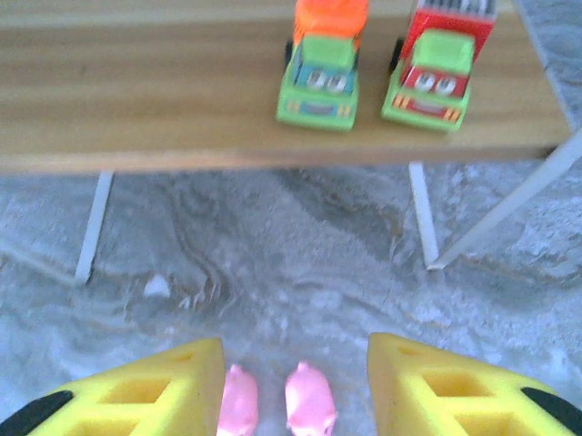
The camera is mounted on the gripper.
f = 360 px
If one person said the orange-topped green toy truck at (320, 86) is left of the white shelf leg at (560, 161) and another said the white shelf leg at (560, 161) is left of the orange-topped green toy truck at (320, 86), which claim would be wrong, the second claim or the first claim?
the second claim
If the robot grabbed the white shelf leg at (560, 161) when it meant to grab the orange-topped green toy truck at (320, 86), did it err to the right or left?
right
